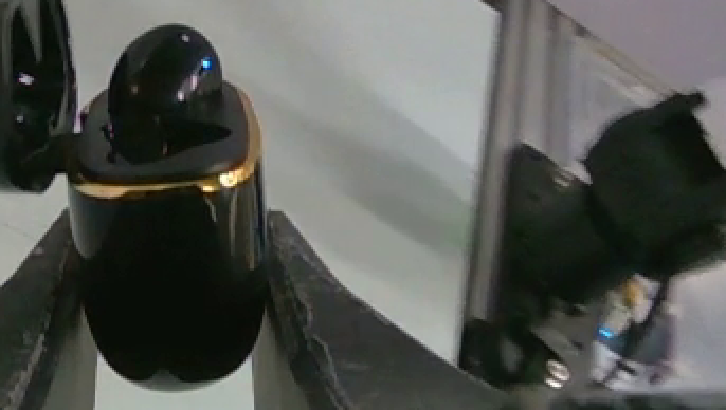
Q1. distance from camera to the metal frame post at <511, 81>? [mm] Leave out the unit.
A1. 735

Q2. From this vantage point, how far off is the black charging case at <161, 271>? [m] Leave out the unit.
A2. 0.098

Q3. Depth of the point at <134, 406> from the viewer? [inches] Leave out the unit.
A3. 16.1

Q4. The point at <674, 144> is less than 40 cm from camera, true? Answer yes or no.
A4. no

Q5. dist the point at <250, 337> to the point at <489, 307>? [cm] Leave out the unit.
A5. 47.7

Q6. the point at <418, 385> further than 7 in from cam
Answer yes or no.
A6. no

